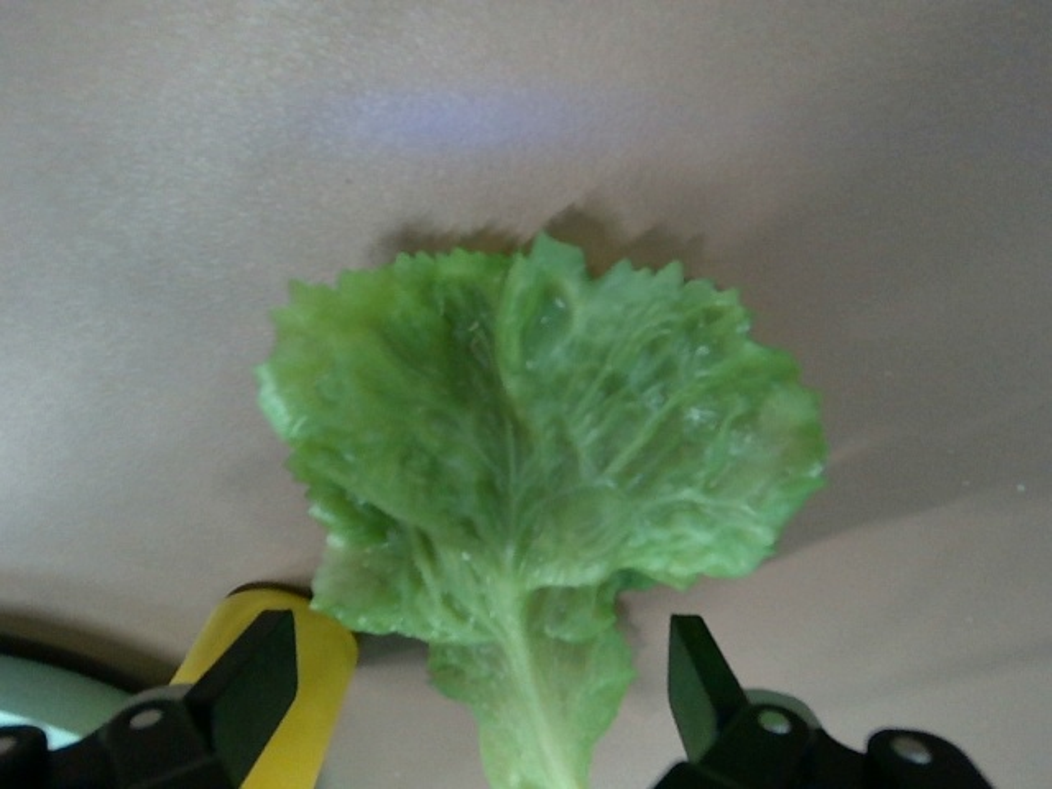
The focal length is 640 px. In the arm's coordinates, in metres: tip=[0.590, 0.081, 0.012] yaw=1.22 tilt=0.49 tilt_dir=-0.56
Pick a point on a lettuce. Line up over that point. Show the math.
Lettuce: at (528, 439)
Going straight down, the gripper lands at: (488, 628)
Offset right in the image: about 0.010 m
Offset up in the image: about 0.062 m
Image right, in the arm's axes = (cos(yaw), sin(yaw)) = (cos(1.22), sin(1.22)) = (0.344, 0.939)
Image up, in the arm's axes = (-sin(yaw), cos(yaw)) = (-0.939, 0.344)
Move = offset right * image right + offset up * image up = 0.010 * (0.344, 0.939) + 0.062 * (-0.939, 0.344) = (-0.055, 0.031) m
Goal = tip + move = (0.590, 0.081) + (-0.055, 0.031) = (0.535, 0.112) m
Length of the move = sqrt((-0.055)^2 + 0.031^2) = 0.063 m
Lined up before the move (within 0.02 m)? 0.063 >= 0.02, so no
